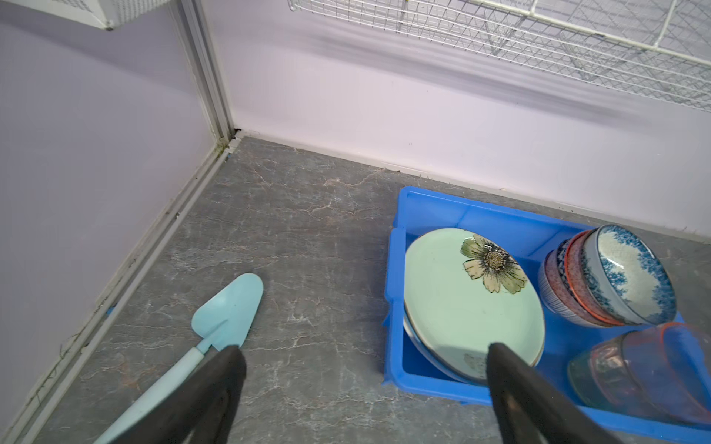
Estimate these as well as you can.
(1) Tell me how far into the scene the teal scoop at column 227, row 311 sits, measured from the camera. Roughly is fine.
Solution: 32 centimeters.
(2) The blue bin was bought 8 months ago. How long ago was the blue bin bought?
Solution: The blue bin was bought 8 months ago.
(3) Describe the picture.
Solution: A gripper's dark fingers hover over a grey marbled surface with a light teal scoop-like tool and a blue bin holding plates, stacked bowls and clear cups, below a white wire rack.
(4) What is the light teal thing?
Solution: It is a scoop or shovel-like tool with a long handle.
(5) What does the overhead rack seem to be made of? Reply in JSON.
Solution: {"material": "white-coated metal wire"}
